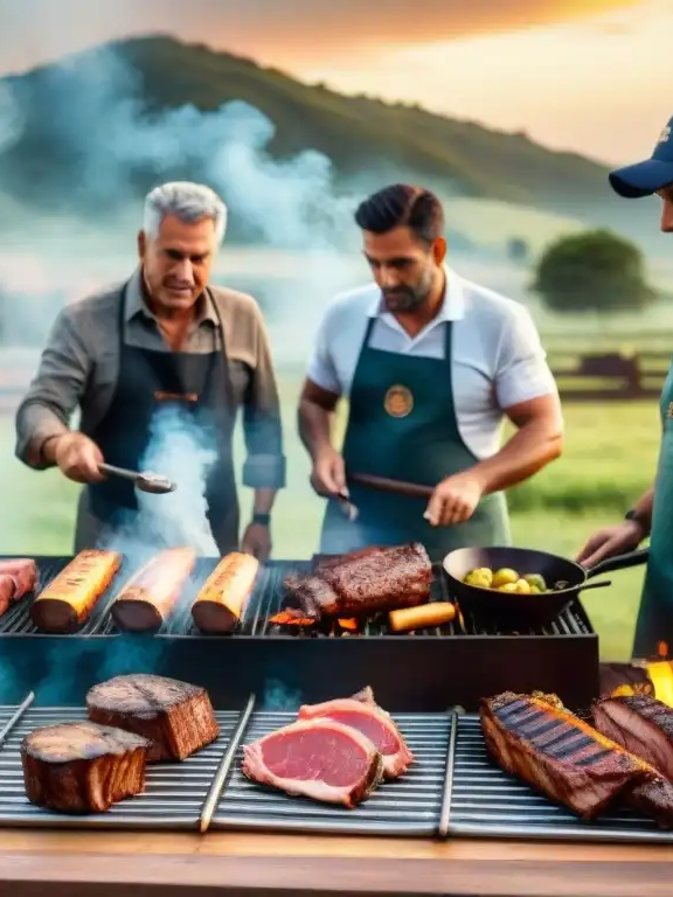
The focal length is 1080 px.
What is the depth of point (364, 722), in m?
3.258
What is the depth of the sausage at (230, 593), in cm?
369.5
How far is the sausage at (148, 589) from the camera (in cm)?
376.1
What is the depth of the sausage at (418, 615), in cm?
374.2
